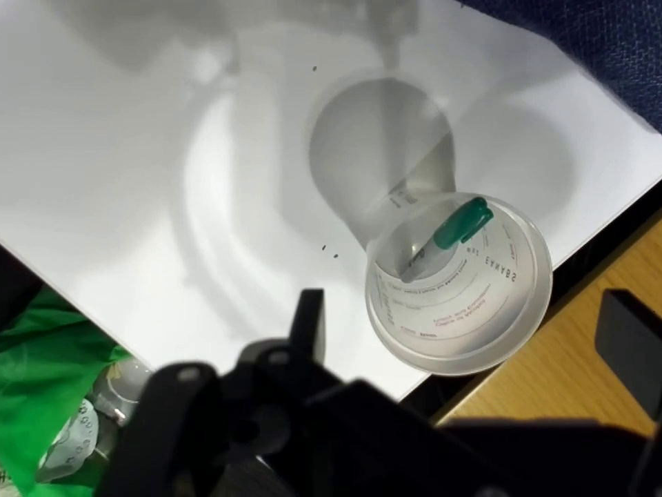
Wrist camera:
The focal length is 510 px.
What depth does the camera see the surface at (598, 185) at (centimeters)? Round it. Estimated at 35 centimeters.
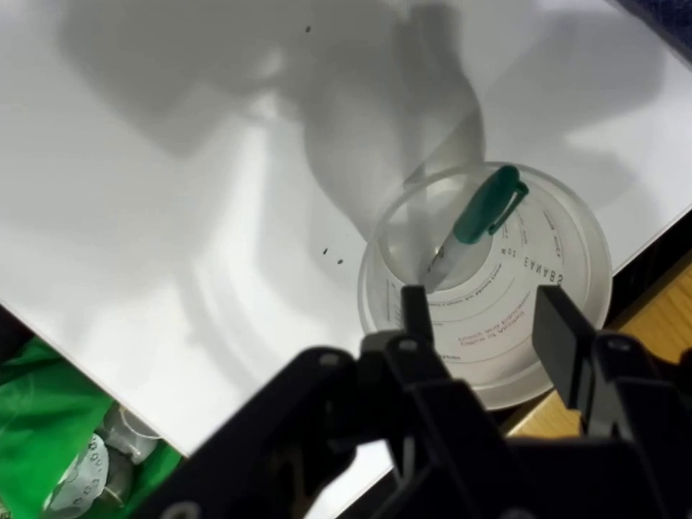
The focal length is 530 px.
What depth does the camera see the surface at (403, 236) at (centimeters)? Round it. Estimated at 26 centimeters.
